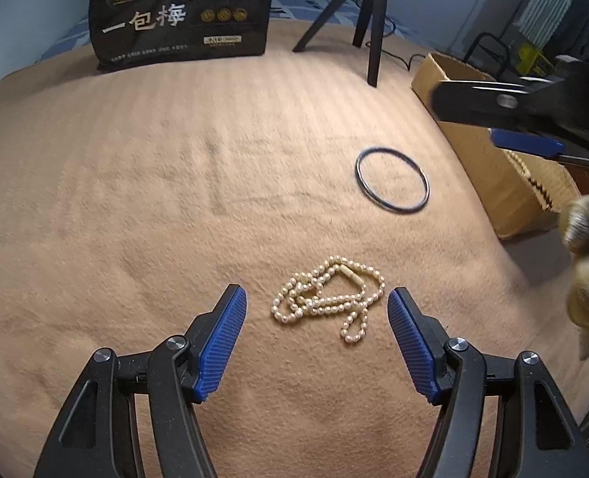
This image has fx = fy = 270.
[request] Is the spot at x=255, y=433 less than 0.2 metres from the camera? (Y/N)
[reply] Y
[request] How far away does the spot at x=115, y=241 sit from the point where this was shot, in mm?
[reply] 152 millimetres from the camera.
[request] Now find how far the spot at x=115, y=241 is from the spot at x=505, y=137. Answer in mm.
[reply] I get 278 millimetres.
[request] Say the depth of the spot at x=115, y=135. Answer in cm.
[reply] That's 19.1 centimetres.
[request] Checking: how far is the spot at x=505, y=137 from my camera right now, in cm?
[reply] The spot at x=505, y=137 sits about 13.5 centimetres away.
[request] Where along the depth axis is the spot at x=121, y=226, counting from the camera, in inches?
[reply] Looks like 6.2 inches.
